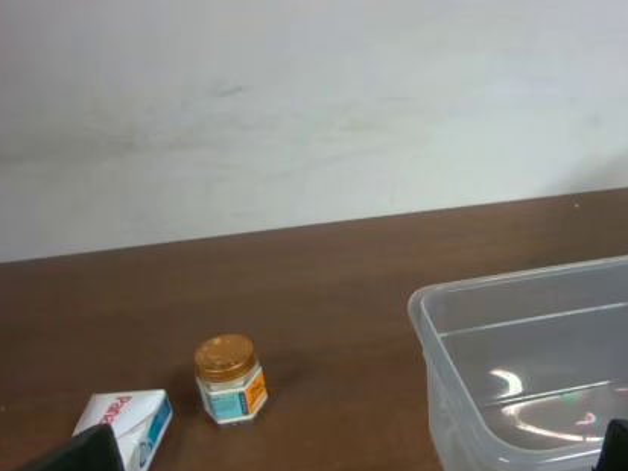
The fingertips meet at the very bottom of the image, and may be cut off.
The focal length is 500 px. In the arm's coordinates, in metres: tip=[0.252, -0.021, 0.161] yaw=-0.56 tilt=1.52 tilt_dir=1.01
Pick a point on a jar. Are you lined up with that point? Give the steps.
Jar: pixel (230, 379)
Where the gripper would land if it went straight down: below the image
Error right in the image ≈ -0.093 m
Error up in the image ≈ 0.179 m
Image right, in the arm's axes = (cos(yaw), sin(yaw)) = (cos(-0.56), sin(-0.56)) = (0.847, -0.531)
Image up, in the arm's axes = (-sin(yaw), cos(yaw)) = (0.531, 0.847)
Move = error right × image right + error up × image up = -0.093 × (0.847, -0.531) + 0.179 × (0.531, 0.847) = (0.016, 0.201) m
Goal = tip + move = (0.252, -0.021) + (0.016, 0.201) = (0.268, 0.180) m
Distance to move = √(0.016² + 0.201²) = 0.202 m
Lined up (within 0.02 m)? 0.202 ≥ 0.02, so no
